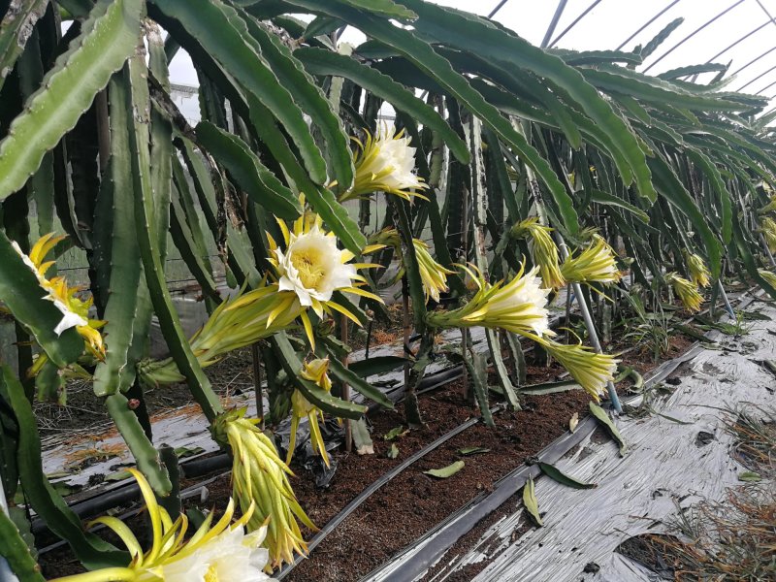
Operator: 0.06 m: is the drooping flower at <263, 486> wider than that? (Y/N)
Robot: Y
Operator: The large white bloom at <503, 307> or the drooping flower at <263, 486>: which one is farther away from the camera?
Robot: That would be the large white bloom.
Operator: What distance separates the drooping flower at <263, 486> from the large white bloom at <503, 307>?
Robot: It's about 0.68 m.
